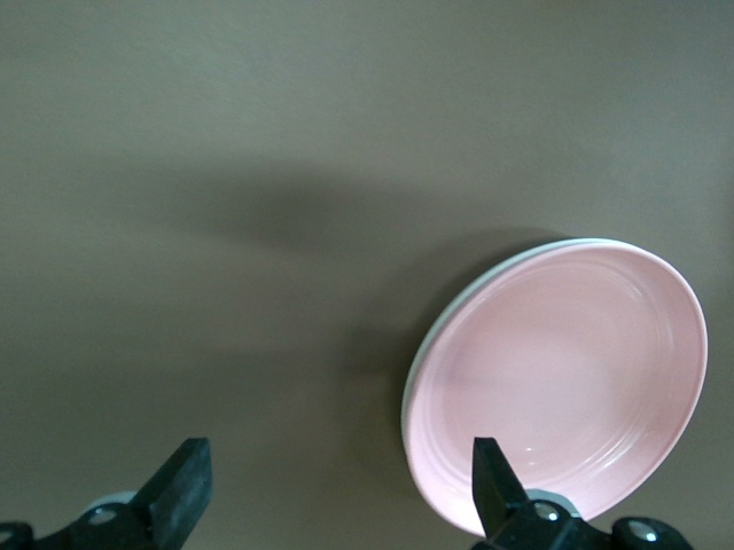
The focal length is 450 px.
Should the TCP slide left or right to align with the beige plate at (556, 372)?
right
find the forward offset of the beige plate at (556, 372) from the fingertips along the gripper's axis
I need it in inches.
4.8
